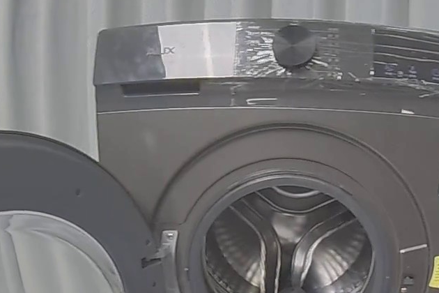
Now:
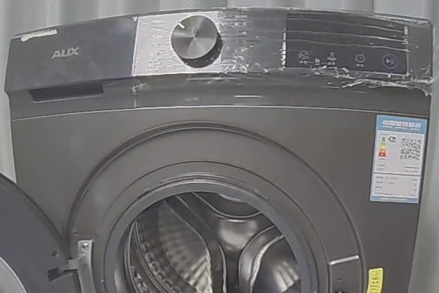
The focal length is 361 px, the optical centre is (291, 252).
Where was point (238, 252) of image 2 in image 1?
[293, 246]
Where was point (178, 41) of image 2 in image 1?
[277, 48]
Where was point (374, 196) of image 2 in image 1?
out of view
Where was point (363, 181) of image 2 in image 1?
[433, 178]
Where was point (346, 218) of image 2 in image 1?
[418, 211]
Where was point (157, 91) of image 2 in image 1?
[255, 92]
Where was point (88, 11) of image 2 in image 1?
[133, 12]
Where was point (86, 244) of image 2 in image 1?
[170, 234]
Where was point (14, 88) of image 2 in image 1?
[104, 82]
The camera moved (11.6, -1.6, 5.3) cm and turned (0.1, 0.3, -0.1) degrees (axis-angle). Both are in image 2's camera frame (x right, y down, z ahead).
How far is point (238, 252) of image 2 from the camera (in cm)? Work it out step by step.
Match in image 1: (293, 246)
Lens distortion: small
Without the rotation = (293, 246) rotated by (-0.1, -0.3, 0.1) degrees = (291, 247)
Parallax in x = 291 − 238 = 53 px
Pixels from centre = 291 − 291 = 0 px
Depth = (focal length × move right − pixels from centre × move ahead) ÷ parallax = (361 × 11.6 − 0 × 5.3) ÷ 53 = (4187.6 − 0) ÷ 53 = 4187.6 ÷ 53 = 79.0 cm
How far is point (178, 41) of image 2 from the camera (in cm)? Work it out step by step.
Match in image 1: (277, 48)
Lens distortion: too large to triangulate
Estimated depth ≈ 38.8 cm
